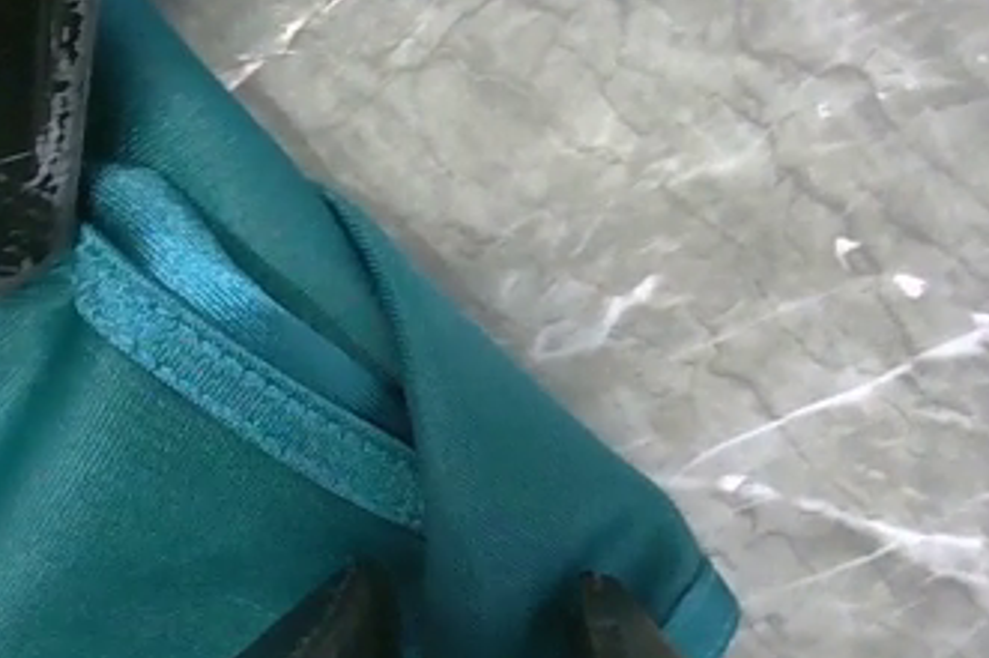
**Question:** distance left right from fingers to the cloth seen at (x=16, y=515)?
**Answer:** Left by 53 mm.

